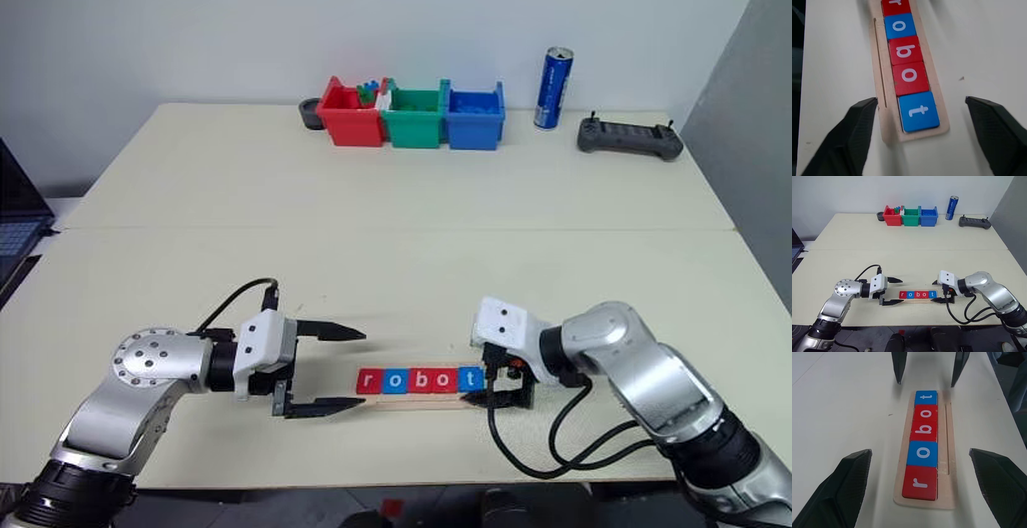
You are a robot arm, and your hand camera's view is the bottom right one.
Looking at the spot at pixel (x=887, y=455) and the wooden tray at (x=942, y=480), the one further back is the spot at pixel (x=887, y=455).
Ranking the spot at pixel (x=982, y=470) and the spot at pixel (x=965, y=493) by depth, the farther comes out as the spot at pixel (x=965, y=493).
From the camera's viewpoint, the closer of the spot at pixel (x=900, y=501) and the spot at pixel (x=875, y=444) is the spot at pixel (x=900, y=501).
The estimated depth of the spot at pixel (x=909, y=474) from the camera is 134 mm.
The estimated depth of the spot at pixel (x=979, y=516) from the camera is 116 mm.
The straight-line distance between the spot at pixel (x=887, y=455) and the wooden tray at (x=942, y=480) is 64 mm.
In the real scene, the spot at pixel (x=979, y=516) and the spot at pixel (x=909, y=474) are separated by 67 mm, point to point.
